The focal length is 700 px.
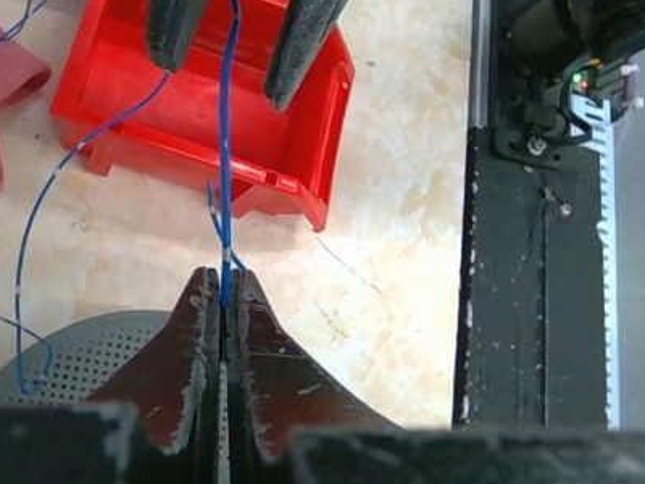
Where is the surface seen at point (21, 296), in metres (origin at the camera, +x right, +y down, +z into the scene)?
(-0.176, 0.032, 0.390)

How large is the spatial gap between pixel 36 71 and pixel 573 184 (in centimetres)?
40.9

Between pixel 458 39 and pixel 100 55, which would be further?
pixel 458 39

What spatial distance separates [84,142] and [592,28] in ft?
1.112

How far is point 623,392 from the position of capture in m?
0.552

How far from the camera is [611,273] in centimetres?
56.8

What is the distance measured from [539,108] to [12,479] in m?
0.570

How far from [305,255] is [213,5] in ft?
0.566

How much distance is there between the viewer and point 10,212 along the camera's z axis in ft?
1.298

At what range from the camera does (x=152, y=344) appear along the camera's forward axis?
0.100 m

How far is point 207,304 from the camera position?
0.119m

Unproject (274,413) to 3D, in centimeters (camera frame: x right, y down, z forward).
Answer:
(-0.5, 1.9, 7.7)

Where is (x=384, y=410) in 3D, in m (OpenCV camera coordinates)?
(0.038, 0.110, 0.474)

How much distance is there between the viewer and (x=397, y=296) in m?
0.495

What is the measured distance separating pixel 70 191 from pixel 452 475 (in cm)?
41.4

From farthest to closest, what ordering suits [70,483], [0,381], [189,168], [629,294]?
1. [629,294]
2. [189,168]
3. [0,381]
4. [70,483]

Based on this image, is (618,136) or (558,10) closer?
(558,10)

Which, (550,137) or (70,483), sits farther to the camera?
(550,137)

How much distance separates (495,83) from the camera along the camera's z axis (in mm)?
558

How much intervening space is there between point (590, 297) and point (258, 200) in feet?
0.925

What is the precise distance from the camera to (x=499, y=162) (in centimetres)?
55.1

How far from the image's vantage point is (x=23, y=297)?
0.390m

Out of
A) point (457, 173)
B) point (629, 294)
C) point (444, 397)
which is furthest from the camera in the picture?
point (629, 294)
